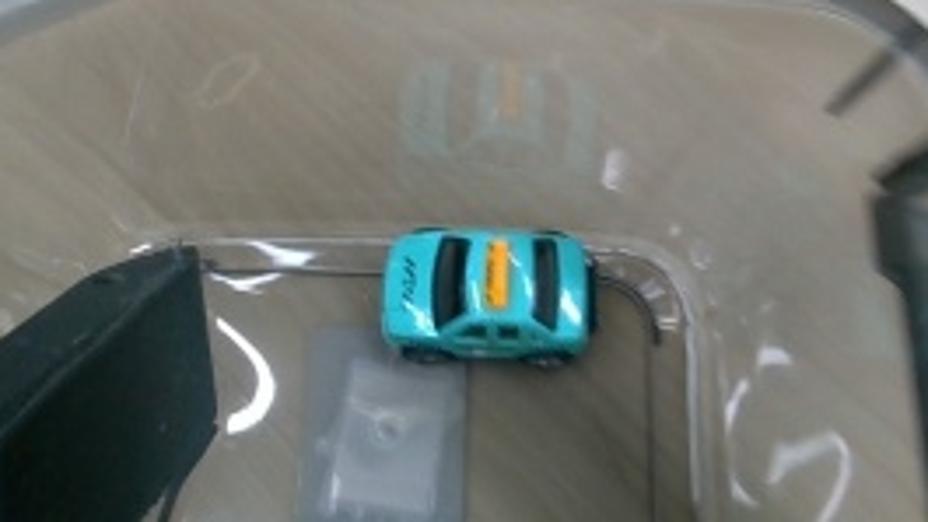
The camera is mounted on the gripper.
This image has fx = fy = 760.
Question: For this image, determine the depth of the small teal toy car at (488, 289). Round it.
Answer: Roughly 22 centimetres.

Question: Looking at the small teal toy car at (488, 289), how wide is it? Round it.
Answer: Roughly 4 centimetres.

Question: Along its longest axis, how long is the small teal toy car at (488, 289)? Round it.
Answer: Roughly 6 centimetres.

